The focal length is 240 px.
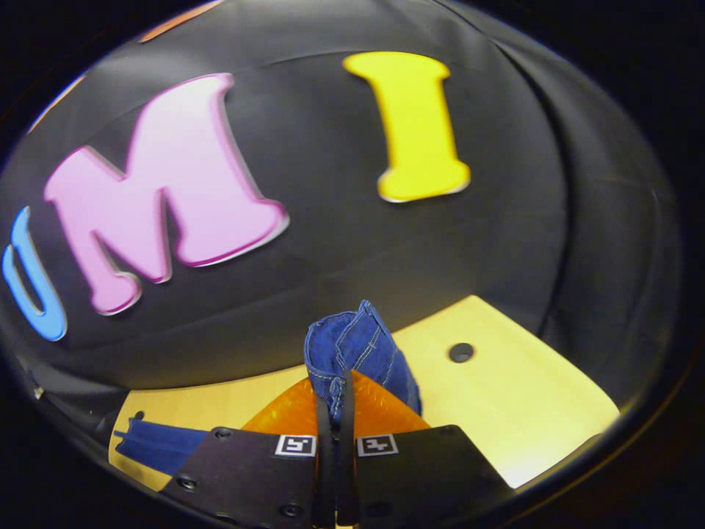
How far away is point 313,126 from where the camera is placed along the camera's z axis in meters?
0.269

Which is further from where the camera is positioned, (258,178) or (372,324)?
(258,178)

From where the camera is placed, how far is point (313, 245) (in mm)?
346

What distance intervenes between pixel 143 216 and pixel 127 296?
0.534ft

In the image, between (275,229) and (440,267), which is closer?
(275,229)

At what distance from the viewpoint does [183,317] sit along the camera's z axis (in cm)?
31.6

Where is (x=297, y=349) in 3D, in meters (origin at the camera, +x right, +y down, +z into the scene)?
(-0.110, 0.200, 0.447)

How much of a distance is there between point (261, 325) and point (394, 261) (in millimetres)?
272

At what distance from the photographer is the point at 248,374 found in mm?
437

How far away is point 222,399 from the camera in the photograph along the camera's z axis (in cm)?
40.6

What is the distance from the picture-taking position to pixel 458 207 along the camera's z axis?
41.8cm

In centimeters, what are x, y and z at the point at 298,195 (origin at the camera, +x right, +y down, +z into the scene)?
(-7.3, -10.9, 30.7)

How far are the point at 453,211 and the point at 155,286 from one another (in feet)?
1.798

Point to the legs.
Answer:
(157, 444)

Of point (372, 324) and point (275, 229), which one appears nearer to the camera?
point (372, 324)

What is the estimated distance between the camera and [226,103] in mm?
204

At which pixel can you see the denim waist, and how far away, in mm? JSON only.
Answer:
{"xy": [356, 342], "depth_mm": 152}

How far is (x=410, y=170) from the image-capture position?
340 millimetres

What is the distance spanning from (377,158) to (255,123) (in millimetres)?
186
